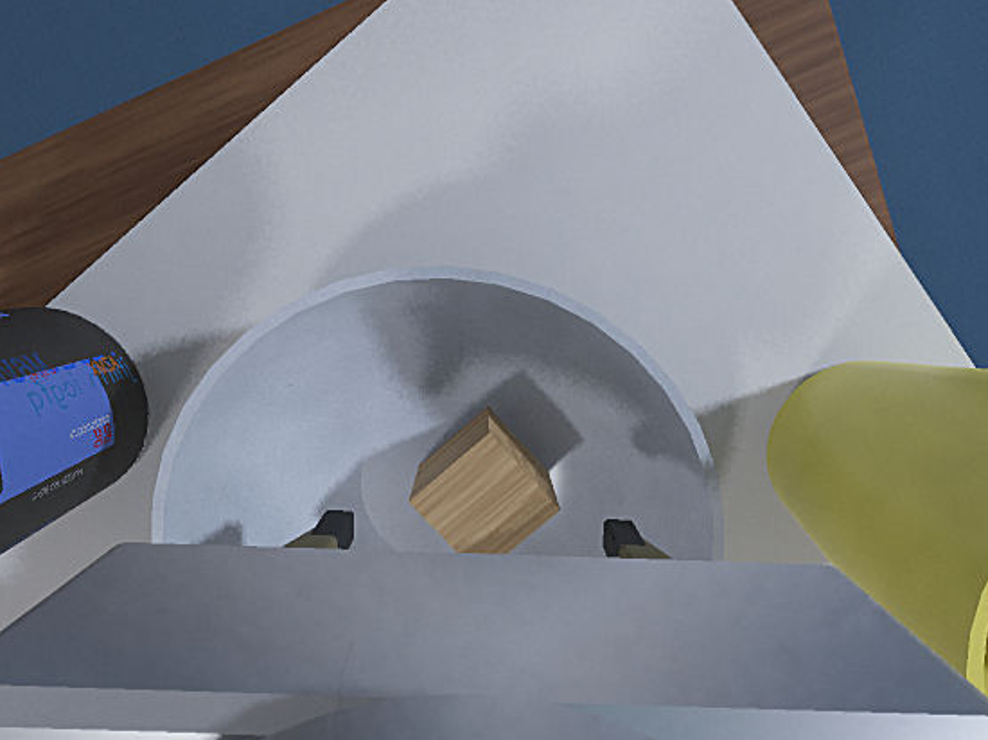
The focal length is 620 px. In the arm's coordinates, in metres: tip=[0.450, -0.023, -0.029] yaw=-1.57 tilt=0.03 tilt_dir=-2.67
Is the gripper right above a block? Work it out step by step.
Block: pixel (484, 489)
Going straight down, the gripper lands at: (479, 499)
Offset right in the picture ≈ 0.002 m
Offset up in the picture ≈ 0.003 m
Picture right, in the arm's axes = (cos(yaw), sin(yaw)) = (cos(-1.57), sin(-1.57)) = (0.001, -1.000)
Picture up, in the arm's axes = (-sin(yaw), cos(yaw)) = (1.000, 0.001)
Move = offset right × picture right + offset up × picture up = 0.002 × (0.001, -1.000) + 0.003 × (1.000, 0.001) = (0.003, -0.002) m
New position = tip + move = (0.450, -0.023) + (0.003, -0.002) = (0.453, -0.025) m
Distance to move = √(0.003² + (-0.002)²) = 0.004 m
Lined up (within 0.02 m)? 0.004 < 0.02, so yes
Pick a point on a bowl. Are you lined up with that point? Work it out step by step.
Bowl: pixel (410, 388)
Going straight down, the gripper lands at: (479, 499)
Offset right in the picture ≈ -0.024 m
Offset up in the picture ≈ 0.025 m
Picture right, in the arm's axes = (cos(yaw), sin(yaw)) = (cos(-1.57), sin(-1.57)) = (0.001, -1.000)
Picture up, in the arm's axes = (-sin(yaw), cos(yaw)) = (1.000, 0.001)
Move = offset right × picture right + offset up × picture up = -0.024 × (0.001, -1.000) + 0.025 × (1.000, 0.001) = (0.025, 0.024) m
New position = tip + move = (0.450, -0.023) + (0.025, 0.024) = (0.475, 0.001) m
Distance to move = √(0.025² + 0.024²) = 0.035 m
Lined up (within 0.02 m)? 0.035 ≥ 0.02, so no
